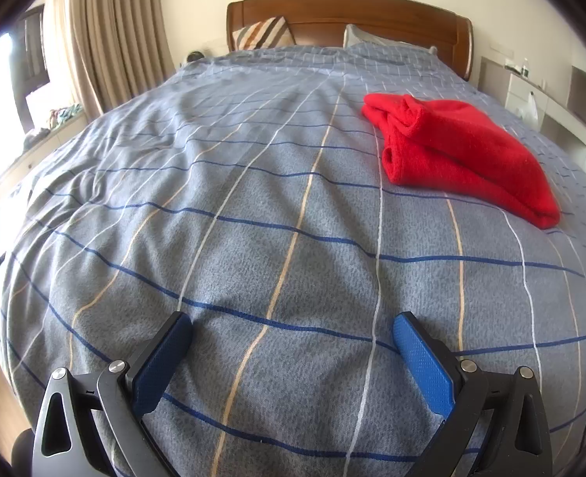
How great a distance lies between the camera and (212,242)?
12.3cm

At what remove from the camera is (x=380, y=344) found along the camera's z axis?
8.3cm

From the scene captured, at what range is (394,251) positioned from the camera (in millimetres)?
112

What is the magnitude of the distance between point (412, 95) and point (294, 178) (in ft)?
1.337

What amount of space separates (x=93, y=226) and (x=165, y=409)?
154 mm

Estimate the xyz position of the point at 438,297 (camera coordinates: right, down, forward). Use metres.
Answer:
(0.066, 0.026, 0.092)

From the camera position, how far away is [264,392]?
0.243 ft

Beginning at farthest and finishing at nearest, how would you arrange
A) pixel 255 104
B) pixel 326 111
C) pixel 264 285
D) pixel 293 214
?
pixel 255 104 → pixel 326 111 → pixel 293 214 → pixel 264 285

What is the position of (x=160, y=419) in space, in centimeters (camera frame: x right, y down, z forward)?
(-5.4, 7.2, 6.5)

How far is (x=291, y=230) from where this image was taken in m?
0.125

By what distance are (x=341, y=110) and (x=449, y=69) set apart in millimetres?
1357

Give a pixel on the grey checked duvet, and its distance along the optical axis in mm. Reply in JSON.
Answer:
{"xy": [255, 229], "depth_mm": 127}

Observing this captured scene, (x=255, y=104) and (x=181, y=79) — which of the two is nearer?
(x=255, y=104)

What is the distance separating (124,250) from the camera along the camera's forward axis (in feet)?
0.402

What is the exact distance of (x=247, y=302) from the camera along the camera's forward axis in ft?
0.324

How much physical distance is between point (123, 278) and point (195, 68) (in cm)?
114.1

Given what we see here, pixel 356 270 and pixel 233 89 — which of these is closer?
pixel 356 270

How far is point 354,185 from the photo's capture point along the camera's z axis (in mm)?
151
